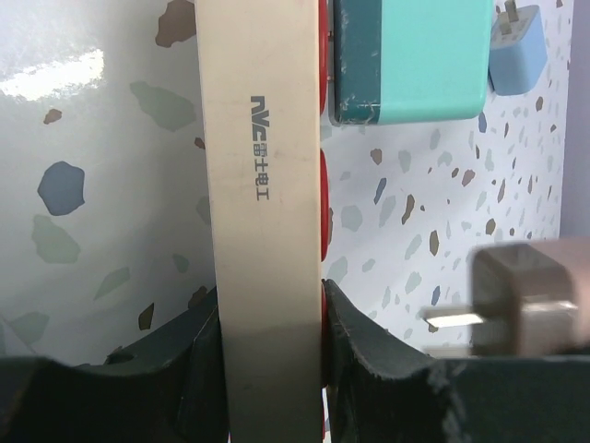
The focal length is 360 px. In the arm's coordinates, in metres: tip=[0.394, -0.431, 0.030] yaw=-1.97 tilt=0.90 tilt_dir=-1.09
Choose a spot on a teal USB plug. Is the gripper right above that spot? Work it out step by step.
Teal USB plug: at (517, 48)
Spot straight below the gripper: (259, 273)
Offset right in the image ~ 0.191 m
Offset up in the image ~ 0.123 m
Image right, in the arm's axes = (cos(yaw), sin(yaw)) = (cos(-1.97), sin(-1.97)) = (-0.389, -0.921)
Image up, in the arm's axes = (-sin(yaw), cos(yaw)) = (0.921, -0.389)
Move = offset right * image right + offset up * image up = 0.191 * (-0.389, -0.921) + 0.123 * (0.921, -0.389) = (0.039, -0.224) m
Target = tip + move = (0.394, -0.431) + (0.039, -0.224) = (0.433, -0.655) m
Length of the move = sqrt(0.039**2 + (-0.224)**2) = 0.227 m
Lined up (within 0.02 m)? 0.227 >= 0.02, so no
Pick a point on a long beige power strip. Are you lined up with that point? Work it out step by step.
Long beige power strip: at (259, 54)
Spot straight below the gripper: (259, 273)
Offset right in the image ~ -0.035 m
Offset up in the image ~ 0.074 m
Image right, in the arm's axes = (cos(yaw), sin(yaw)) = (cos(-1.97), sin(-1.97)) = (-0.389, -0.921)
Image up, in the arm's axes = (-sin(yaw), cos(yaw)) = (0.921, -0.389)
Move = offset right * image right + offset up * image up = -0.035 * (-0.389, -0.921) + 0.074 * (0.921, -0.389) = (0.082, 0.003) m
Target = tip + move = (0.394, -0.431) + (0.082, 0.003) = (0.476, -0.428) m
Length of the move = sqrt(0.082**2 + 0.003**2) = 0.082 m
Lined up (within 0.02 m)? 0.082 >= 0.02, so no
